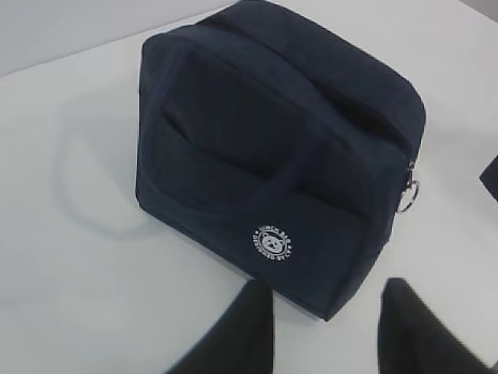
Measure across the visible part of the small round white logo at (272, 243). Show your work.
Actual size ~ 3.2 cm
Edge pixels: (261, 227), (283, 260)
Size in pixels = sqrt((283 - 261)**2 + (260 - 227)**2) = 40 px
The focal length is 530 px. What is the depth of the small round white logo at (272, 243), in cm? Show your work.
Depth = focal length * actual size / size in pixels = 530 * 3.2 / 40 = 42.4 cm
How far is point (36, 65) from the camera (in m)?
0.593
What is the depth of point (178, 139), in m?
0.382
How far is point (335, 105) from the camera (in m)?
0.341
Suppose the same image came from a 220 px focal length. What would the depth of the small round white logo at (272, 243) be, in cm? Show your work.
Depth = focal length * actual size / size in pixels = 220 * 3.2 / 40 = 17.6 cm
